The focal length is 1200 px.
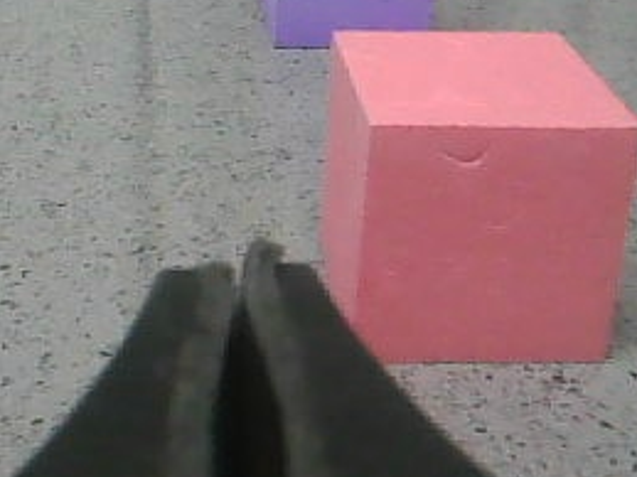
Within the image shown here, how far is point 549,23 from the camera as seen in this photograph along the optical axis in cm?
50.8

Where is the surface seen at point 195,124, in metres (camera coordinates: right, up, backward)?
(-0.041, 0.038, -0.398)

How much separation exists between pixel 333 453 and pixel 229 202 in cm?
26.7

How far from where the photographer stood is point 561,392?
0.923ft

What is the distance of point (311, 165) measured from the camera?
375mm

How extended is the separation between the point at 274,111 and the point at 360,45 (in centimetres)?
11.3

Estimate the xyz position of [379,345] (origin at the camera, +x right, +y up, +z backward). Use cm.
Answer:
(1.4, -2.4, -28.6)

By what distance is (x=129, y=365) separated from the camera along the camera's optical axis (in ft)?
0.324

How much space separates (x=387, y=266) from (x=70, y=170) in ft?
0.424

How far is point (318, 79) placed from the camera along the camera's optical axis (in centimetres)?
43.9

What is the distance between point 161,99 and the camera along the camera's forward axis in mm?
413

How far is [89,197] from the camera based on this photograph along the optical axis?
1.141 ft

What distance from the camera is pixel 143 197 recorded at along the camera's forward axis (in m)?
0.350

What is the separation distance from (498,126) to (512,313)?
4.7 cm

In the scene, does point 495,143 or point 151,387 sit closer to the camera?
point 151,387

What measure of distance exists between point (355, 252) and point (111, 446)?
19.4 cm

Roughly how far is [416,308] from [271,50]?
0.674 feet

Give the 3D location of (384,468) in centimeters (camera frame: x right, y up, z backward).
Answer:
(0.4, -1.5, -8.4)

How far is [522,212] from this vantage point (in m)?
0.270
